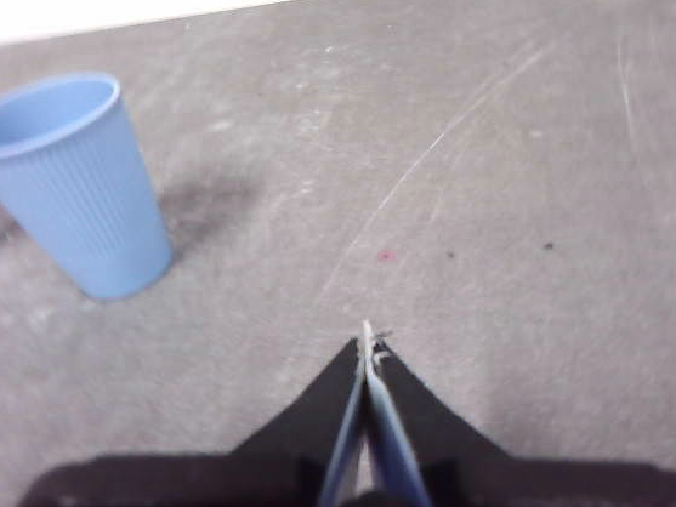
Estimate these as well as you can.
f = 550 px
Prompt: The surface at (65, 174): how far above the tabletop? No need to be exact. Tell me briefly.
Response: It's 9 cm up.

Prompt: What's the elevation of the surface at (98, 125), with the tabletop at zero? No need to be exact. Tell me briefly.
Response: Its height is 10 cm.

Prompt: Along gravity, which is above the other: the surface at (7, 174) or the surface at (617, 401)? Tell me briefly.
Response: The surface at (7, 174) is higher.

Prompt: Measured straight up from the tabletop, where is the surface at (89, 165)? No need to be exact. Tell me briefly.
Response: It's 9 cm up.

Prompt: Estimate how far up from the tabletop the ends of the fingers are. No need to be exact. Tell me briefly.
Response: The tips are 10 cm up.

